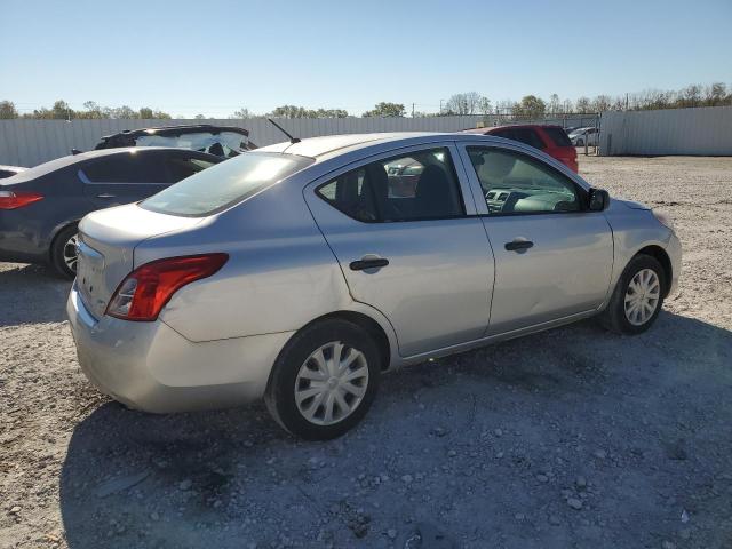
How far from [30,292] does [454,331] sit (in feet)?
16.4

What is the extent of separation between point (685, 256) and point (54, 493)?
7.21 m

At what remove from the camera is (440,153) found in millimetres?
3631

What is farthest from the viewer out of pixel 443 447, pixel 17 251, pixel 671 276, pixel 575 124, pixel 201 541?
pixel 575 124

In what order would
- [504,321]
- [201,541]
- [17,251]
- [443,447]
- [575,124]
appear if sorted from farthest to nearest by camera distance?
[575,124]
[17,251]
[504,321]
[443,447]
[201,541]

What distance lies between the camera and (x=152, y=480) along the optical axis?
291 cm

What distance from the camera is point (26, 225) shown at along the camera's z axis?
20.7 feet

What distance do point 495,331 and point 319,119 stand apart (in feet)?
62.5

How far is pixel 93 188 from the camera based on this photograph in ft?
22.0

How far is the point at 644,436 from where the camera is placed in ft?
10.7

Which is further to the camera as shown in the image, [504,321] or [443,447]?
[504,321]

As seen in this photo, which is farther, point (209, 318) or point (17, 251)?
point (17, 251)

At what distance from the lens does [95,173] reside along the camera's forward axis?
6.81 metres

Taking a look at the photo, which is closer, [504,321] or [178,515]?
[178,515]

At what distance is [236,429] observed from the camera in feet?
11.1

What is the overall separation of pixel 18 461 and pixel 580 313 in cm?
367

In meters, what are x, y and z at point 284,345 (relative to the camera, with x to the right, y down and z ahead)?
(-0.41, 0.36, 2.96)

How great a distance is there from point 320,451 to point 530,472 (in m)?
1.08

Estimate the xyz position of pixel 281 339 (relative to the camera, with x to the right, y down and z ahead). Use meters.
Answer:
(-0.42, 0.32, 2.93)

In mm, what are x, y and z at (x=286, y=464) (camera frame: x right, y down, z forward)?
(-411, 985, 3035)

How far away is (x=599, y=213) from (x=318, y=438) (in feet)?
8.60

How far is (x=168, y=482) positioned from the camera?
9.53 feet

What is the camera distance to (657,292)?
4.73m
